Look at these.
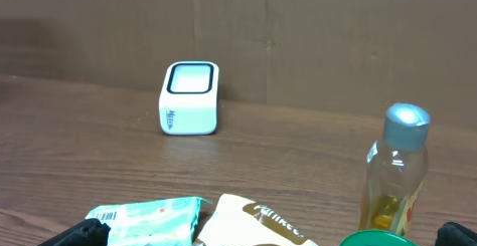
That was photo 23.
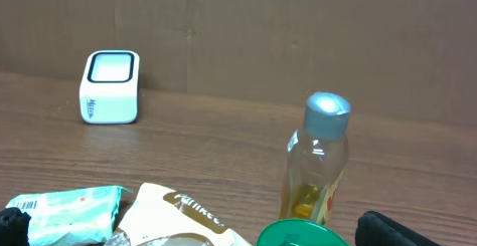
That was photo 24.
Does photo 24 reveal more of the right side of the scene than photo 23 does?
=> Yes
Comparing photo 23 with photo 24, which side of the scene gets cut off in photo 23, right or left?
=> Right
